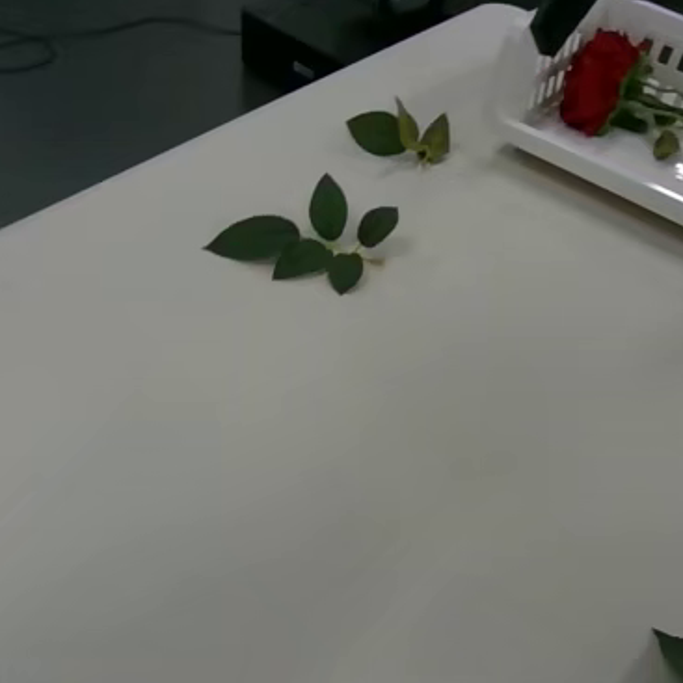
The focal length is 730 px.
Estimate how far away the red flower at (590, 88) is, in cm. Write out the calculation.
True size ≈ 12.3 cm
Endpoints: (571, 127), (619, 34)
Size in the image = √((619 - 571)² + (127 - 34)²) = 105 px
Depth = focal length × true size / size in the image = 730 × 12.3 / 105 = 85.5 cm
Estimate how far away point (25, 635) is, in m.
0.359
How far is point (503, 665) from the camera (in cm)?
39.3
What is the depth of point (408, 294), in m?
0.587
